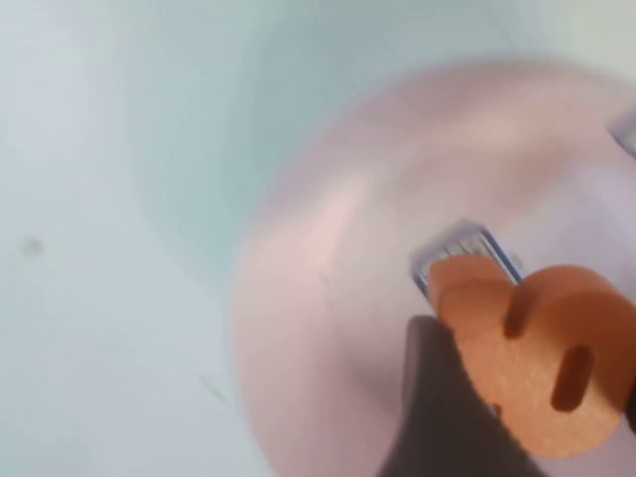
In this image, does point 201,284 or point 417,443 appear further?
point 201,284

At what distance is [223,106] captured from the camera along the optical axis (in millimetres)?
188

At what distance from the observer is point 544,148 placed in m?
0.173

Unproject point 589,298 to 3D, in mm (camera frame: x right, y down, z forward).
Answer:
(53, 10, 114)

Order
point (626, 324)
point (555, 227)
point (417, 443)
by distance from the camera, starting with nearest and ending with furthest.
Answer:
1. point (417, 443)
2. point (626, 324)
3. point (555, 227)

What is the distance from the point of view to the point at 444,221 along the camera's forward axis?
0.181 m

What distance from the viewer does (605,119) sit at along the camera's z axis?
0.553 ft

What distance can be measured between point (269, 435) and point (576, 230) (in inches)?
4.54

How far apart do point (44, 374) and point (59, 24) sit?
11.8 cm

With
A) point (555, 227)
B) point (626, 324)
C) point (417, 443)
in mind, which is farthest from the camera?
point (555, 227)

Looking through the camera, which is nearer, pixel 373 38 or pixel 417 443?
pixel 417 443

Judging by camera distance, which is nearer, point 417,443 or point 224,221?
point 417,443

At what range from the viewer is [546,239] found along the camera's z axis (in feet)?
0.575

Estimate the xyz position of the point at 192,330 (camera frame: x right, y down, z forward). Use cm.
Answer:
(-3.9, 2.8, 19.9)

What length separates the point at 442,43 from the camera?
0.173 meters

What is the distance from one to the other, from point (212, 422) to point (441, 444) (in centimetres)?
14.7

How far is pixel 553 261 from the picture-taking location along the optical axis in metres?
0.175

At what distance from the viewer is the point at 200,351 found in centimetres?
20.0

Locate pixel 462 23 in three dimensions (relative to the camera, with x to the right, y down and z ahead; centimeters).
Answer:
(4.3, -6.3, 17.2)

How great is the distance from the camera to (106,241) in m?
0.201

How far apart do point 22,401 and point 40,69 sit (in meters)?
0.116

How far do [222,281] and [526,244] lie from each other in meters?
0.094

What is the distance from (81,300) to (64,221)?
0.028 metres
